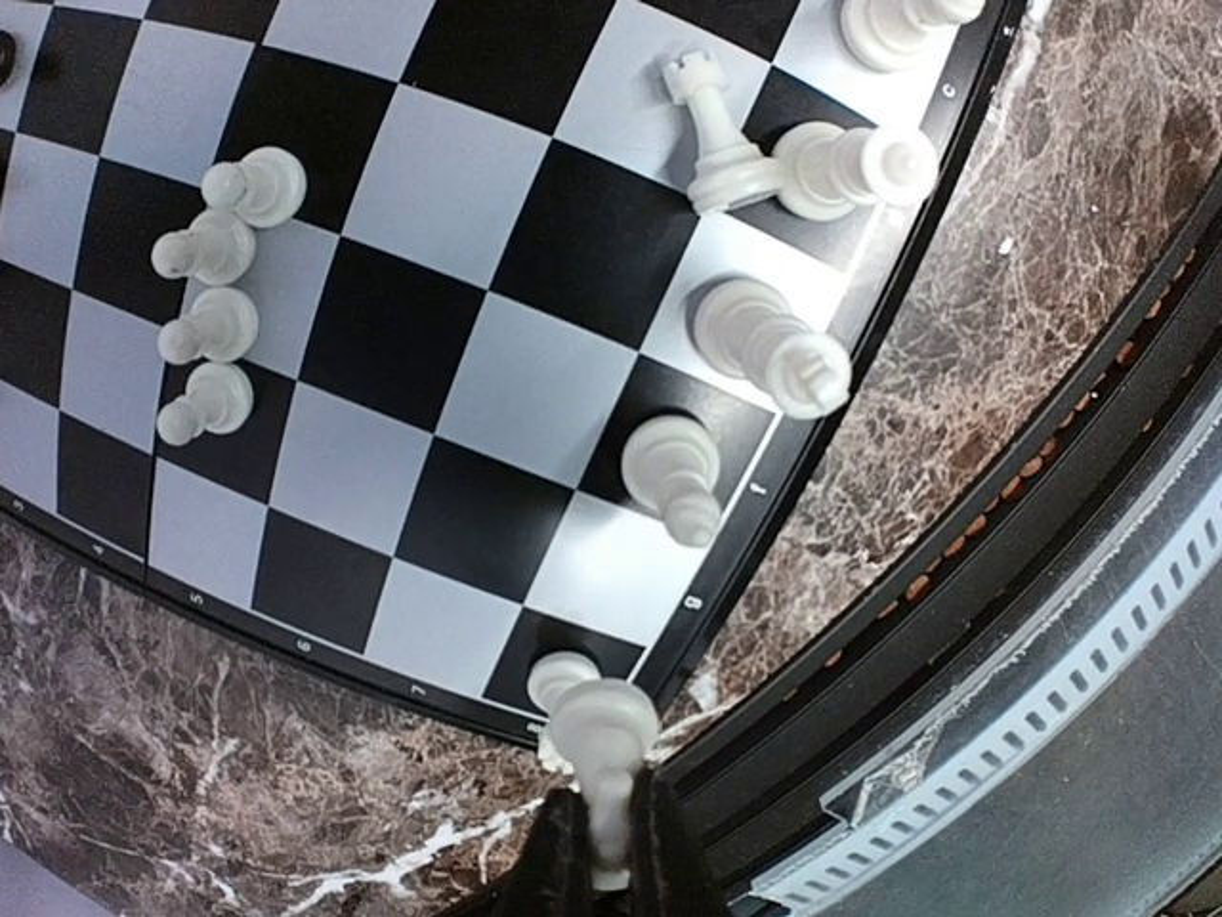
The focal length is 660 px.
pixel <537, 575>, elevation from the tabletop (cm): 1.7
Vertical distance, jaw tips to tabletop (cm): 7.6
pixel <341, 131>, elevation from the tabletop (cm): 1.9
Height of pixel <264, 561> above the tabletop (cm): 1.8
